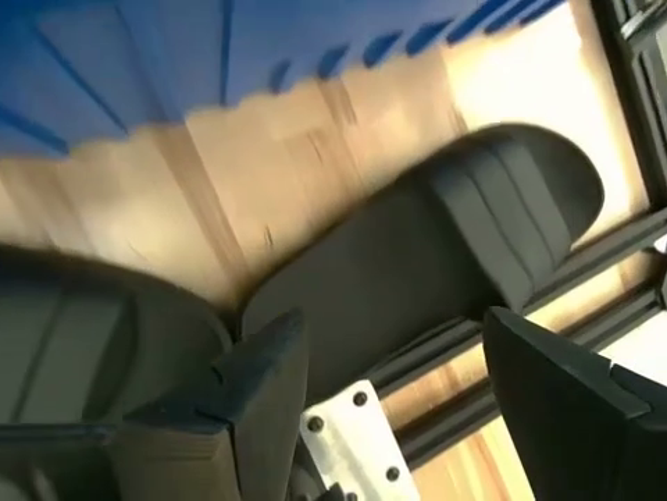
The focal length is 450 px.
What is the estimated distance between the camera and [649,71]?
12.85 inches

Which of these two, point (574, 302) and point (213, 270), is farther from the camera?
point (574, 302)

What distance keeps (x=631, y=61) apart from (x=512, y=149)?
153 mm

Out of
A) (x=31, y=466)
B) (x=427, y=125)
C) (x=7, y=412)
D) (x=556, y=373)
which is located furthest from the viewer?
(x=427, y=125)

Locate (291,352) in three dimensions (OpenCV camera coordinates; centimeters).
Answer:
(-0.7, 1.8, 8.0)

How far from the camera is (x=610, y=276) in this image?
344 mm

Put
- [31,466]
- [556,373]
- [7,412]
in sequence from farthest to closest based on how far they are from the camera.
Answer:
[7,412], [556,373], [31,466]

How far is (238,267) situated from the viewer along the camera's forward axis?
10.88 inches

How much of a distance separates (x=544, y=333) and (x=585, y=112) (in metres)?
0.31

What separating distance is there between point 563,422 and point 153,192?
24.3 centimetres

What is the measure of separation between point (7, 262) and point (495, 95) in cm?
30.8

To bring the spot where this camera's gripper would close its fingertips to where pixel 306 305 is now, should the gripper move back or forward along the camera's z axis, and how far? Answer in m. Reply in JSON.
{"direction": "forward", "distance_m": 0.158}

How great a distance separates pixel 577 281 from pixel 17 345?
335 mm

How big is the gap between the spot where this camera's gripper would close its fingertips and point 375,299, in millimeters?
166

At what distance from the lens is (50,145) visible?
21.5cm

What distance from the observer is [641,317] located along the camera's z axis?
0.34 m

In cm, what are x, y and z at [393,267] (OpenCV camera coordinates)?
(3.7, 1.0, 27.1)

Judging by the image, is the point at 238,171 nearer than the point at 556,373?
No

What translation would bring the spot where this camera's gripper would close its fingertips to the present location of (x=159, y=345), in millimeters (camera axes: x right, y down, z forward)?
(-106, 30, 126)

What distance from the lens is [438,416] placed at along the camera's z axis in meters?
0.30

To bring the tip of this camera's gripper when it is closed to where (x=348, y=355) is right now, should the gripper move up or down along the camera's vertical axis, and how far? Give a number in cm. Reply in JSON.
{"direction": "down", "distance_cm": 4.6}

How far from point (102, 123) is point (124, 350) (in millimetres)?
108

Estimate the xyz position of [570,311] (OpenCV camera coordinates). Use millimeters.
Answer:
(183, 47, 336)

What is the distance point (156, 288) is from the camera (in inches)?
9.46

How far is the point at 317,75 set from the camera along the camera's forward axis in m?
0.28

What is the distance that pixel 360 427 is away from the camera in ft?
0.90

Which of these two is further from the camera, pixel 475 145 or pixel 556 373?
pixel 475 145
